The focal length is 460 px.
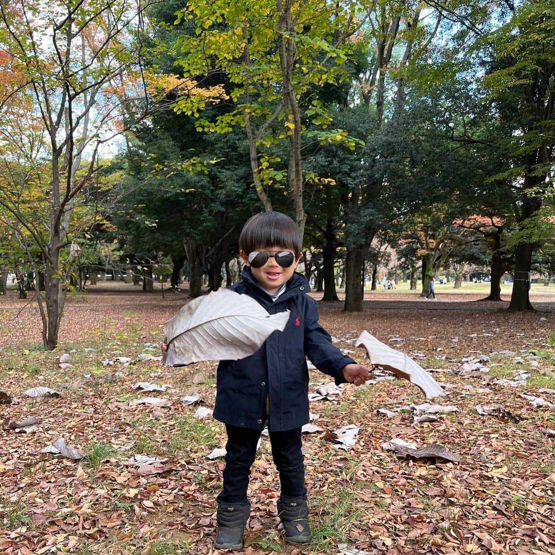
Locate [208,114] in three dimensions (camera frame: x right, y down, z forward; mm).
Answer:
(-2258, -5329, 15133)

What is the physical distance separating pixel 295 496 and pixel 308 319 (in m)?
0.91

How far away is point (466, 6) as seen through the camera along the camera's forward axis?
1256 centimetres

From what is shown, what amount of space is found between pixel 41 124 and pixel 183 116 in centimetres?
795

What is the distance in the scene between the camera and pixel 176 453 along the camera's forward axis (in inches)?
133

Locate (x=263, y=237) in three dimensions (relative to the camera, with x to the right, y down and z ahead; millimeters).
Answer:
(-67, -196, 2285)

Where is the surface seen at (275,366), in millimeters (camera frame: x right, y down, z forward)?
(-11, 422, 2205)

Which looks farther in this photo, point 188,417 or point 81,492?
point 188,417

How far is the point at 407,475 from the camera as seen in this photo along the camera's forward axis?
303cm

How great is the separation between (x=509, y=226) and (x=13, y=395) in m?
19.2

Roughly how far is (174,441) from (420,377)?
8.02 feet

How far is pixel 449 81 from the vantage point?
45.2 ft

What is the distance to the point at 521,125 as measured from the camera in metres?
13.0

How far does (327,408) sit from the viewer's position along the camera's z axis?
14.9ft

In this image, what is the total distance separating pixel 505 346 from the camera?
861 cm

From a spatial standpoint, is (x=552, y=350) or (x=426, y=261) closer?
(x=552, y=350)

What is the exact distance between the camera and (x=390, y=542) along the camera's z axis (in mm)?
2271

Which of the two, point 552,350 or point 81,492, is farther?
point 552,350

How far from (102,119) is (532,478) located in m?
6.63

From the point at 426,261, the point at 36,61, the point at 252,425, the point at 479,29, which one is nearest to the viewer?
the point at 252,425

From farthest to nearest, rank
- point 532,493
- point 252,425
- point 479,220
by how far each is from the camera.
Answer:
point 479,220 → point 532,493 → point 252,425

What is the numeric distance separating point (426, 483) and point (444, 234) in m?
27.9

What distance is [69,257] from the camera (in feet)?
24.9
